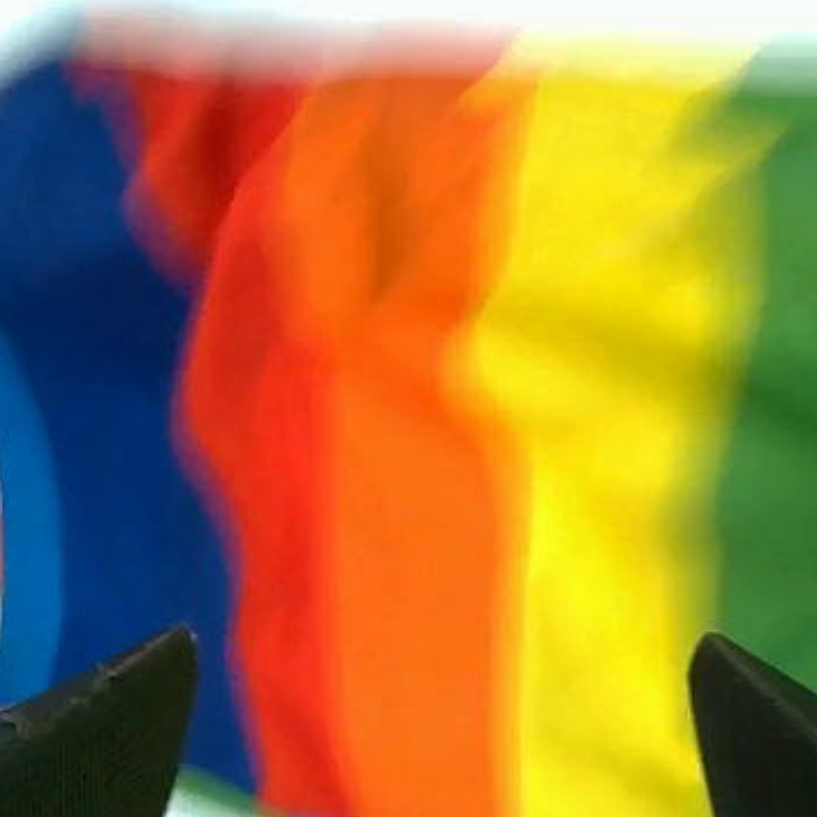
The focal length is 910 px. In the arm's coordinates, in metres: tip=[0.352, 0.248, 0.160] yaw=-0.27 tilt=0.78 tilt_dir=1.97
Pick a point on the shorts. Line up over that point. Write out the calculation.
Shorts: at (526, 450)
Spot straight below the gripper: (680, 504)
Gap right in the image ≈ -0.047 m
Gap up in the image ≈ 0.010 m
Image right, in the arm's axes = (cos(yaw), sin(yaw)) = (cos(-0.27), sin(-0.27)) = (0.964, -0.267)
Image up, in the arm's axes = (-sin(yaw), cos(yaw)) = (0.267, 0.964)
Move = gap right × image right + gap up × image up = -0.047 × (0.964, -0.267) + 0.010 × (0.267, 0.964) = (-0.043, 0.022) m
New position = tip + move = (0.352, 0.248) + (-0.043, 0.022) = (0.309, 0.270) m
Length of the move = √((-0.043)² + 0.022²) = 0.048 m
Already lined up (within 0.02 m)? 0.048 ≥ 0.02, so no
